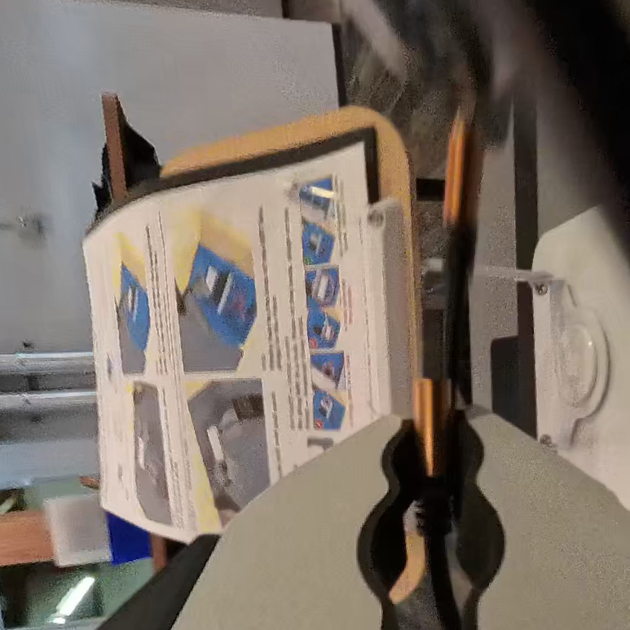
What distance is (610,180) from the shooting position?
0.292 ft

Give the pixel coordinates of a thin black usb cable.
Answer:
[446,571]

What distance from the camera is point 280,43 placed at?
201.27 inches

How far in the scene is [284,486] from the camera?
10.2 centimetres

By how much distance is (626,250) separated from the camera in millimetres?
443

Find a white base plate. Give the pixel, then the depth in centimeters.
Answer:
(589, 359), 47.3 centimeters

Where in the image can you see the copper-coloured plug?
(427, 425)
